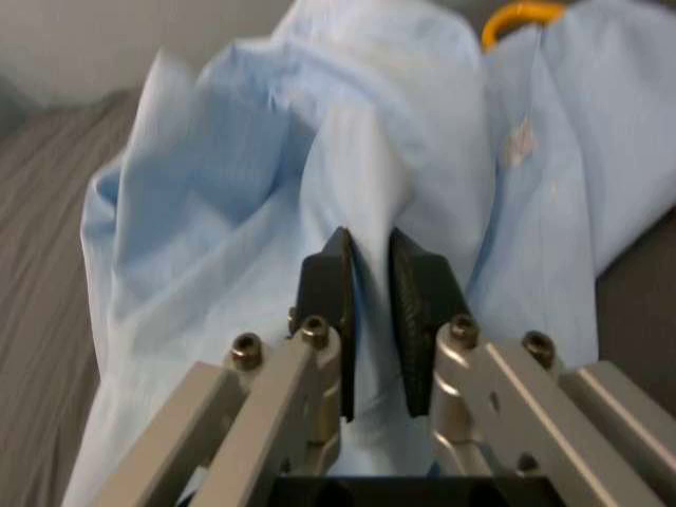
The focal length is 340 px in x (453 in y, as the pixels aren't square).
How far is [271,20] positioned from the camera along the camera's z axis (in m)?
0.545
